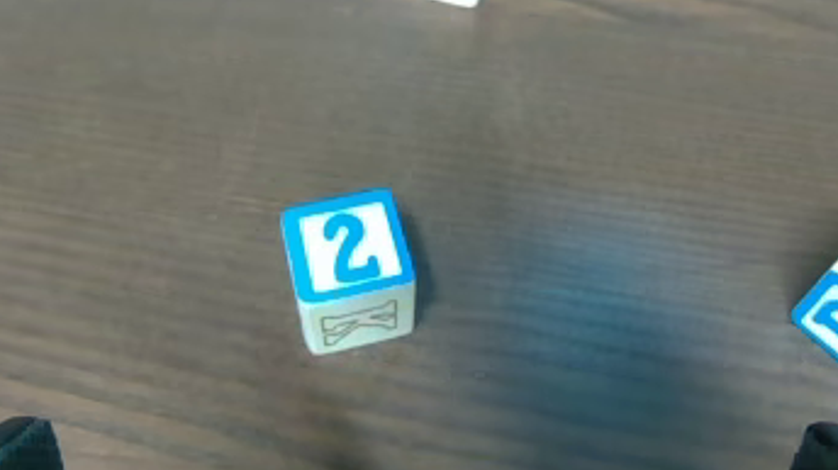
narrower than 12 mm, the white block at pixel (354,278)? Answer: nope
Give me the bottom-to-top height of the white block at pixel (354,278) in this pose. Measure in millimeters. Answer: 32 mm
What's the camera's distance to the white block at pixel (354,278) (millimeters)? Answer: 197 mm
